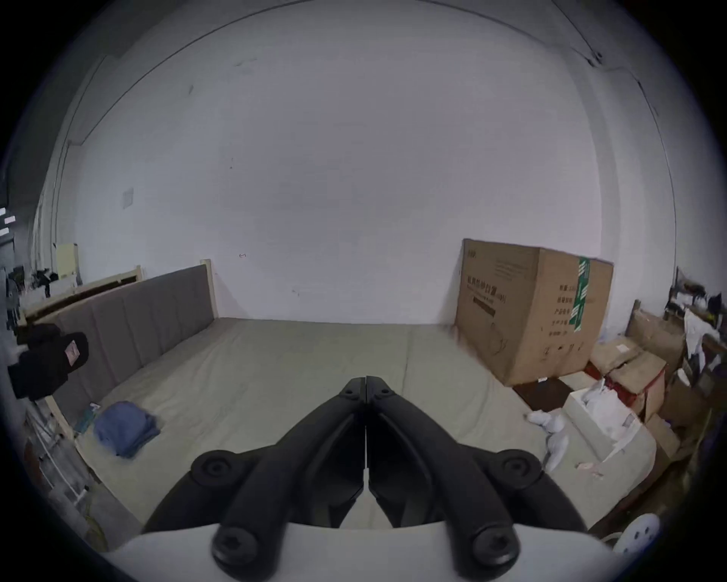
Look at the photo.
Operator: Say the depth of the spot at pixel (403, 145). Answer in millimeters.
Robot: around 945 mm
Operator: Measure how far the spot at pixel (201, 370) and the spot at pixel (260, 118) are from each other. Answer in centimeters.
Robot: around 134.7 cm
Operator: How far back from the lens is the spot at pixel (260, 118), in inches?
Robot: around 35.4 in
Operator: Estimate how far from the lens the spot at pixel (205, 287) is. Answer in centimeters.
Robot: around 108.2 cm
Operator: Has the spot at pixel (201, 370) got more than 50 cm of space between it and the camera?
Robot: yes
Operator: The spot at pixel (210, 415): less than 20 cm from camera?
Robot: no
